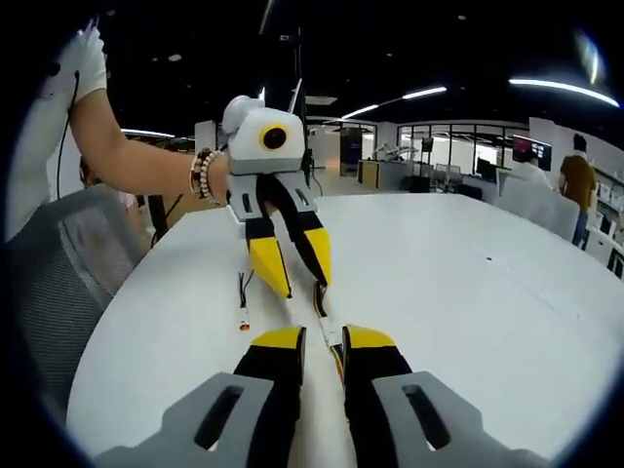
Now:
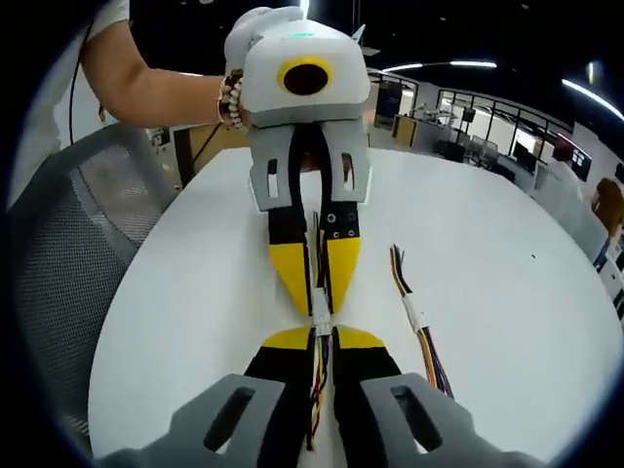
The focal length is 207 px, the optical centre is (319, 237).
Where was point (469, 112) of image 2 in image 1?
[427, 142]
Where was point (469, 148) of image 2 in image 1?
[434, 177]
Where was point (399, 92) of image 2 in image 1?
[359, 136]
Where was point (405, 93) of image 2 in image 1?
[365, 136]
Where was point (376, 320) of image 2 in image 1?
hidden
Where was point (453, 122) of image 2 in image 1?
[415, 155]
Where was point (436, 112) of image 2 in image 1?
[396, 150]
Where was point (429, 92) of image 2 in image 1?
[388, 131]
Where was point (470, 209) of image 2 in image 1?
[415, 229]
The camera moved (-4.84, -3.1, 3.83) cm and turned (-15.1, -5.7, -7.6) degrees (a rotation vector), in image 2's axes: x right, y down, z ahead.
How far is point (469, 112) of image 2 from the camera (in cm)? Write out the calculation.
Same point in image 1: (427, 142)
Lens distortion: too large to triangulate
Depth ≈ 298.3 cm
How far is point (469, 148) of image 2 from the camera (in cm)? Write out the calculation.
Same point in image 1: (434, 177)
Lens distortion: too large to triangulate
Depth ≈ 379.9 cm
